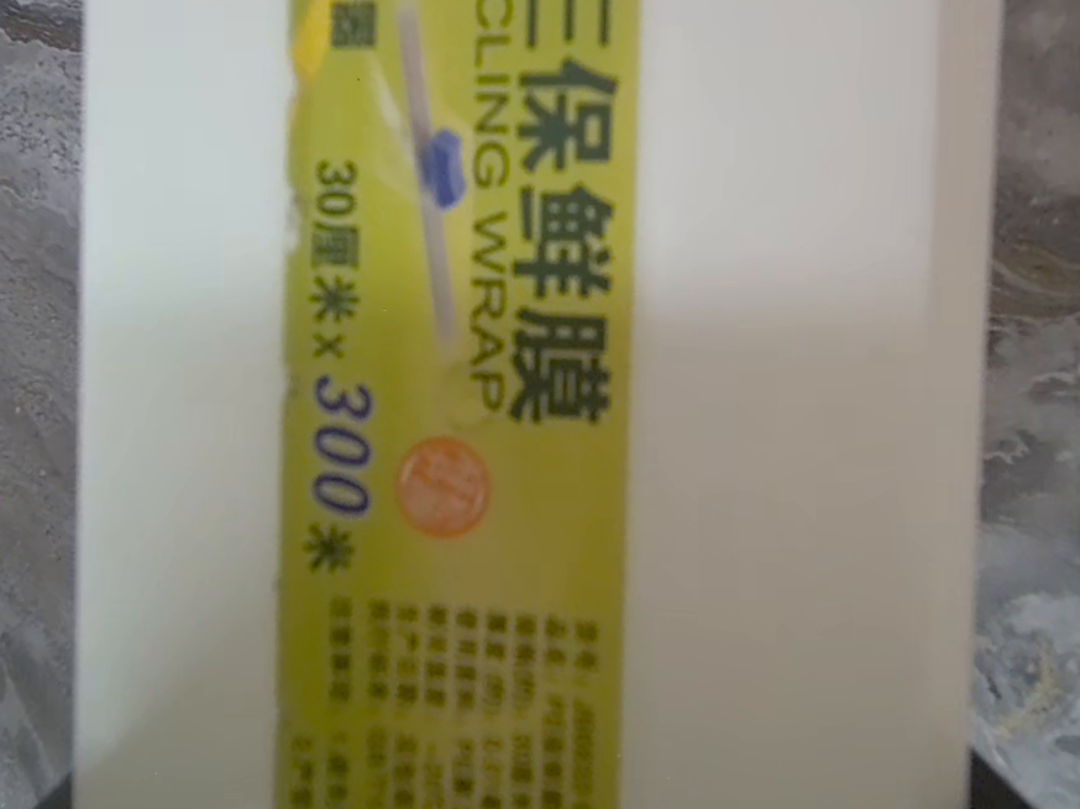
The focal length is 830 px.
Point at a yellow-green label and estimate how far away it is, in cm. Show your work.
Location: (460, 287)
Opposite edges: (286, 310), (629, 317)
Size in pixels = √((629 - 286)² + (317 - 310)²) = 343 px
Real size ≈ 2.7 cm
Depth = focal length · real size / size in pixels = 830 · 2.7 / 343 = 6.5 cm
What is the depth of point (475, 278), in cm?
6.3
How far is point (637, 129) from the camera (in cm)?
6.2
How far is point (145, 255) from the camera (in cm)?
6.8
